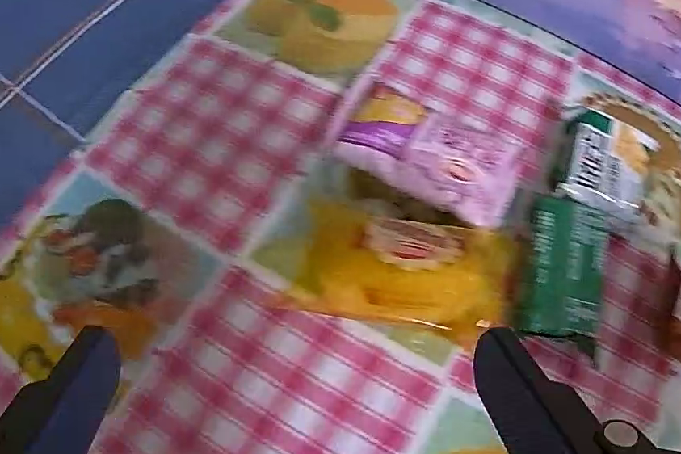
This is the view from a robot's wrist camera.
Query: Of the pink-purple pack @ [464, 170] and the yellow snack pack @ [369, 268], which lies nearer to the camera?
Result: The yellow snack pack
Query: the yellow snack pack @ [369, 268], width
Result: 46 millimeters
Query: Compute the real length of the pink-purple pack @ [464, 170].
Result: 99 millimeters
